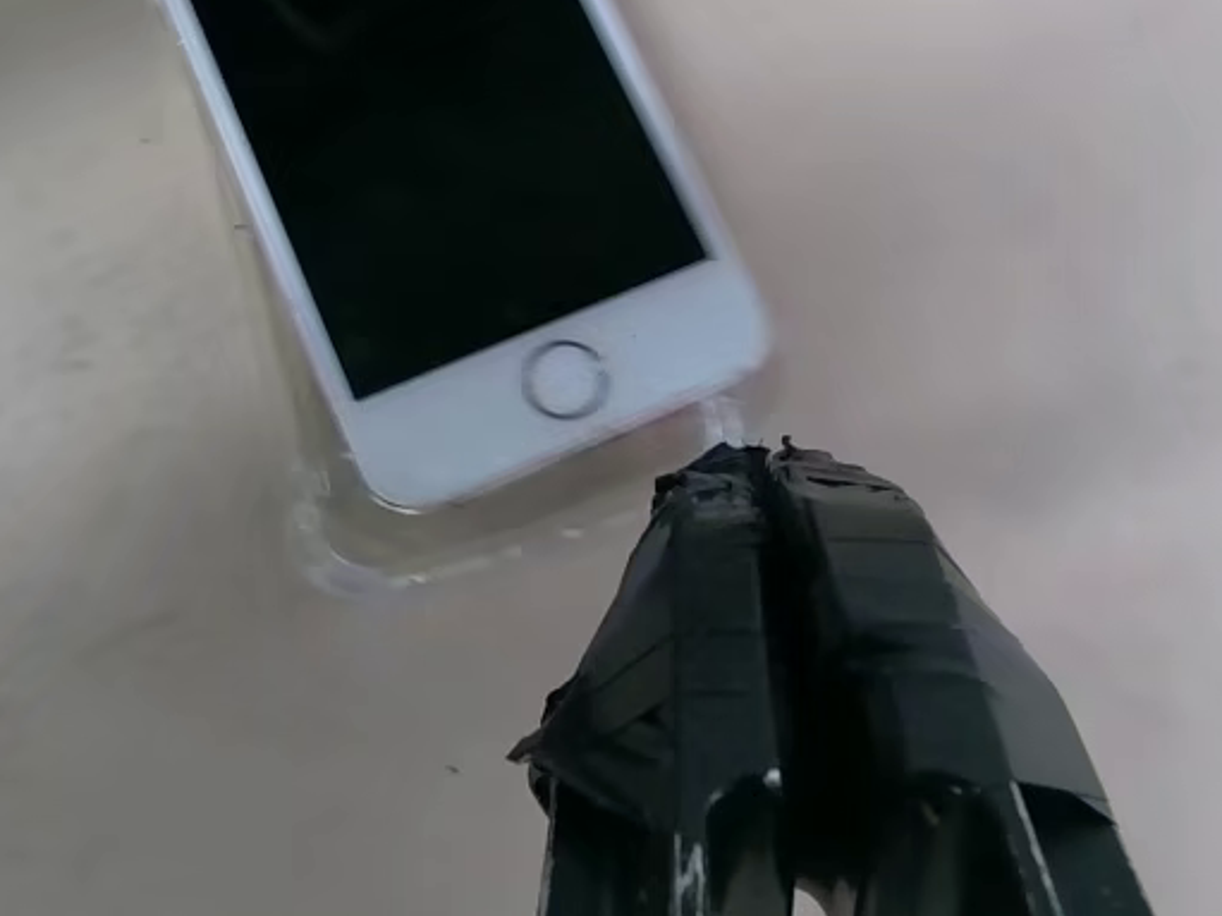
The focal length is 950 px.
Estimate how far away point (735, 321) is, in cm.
12.6
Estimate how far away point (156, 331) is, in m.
0.130
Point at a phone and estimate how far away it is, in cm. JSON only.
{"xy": [500, 257], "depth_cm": 12.3}
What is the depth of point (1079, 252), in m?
0.148
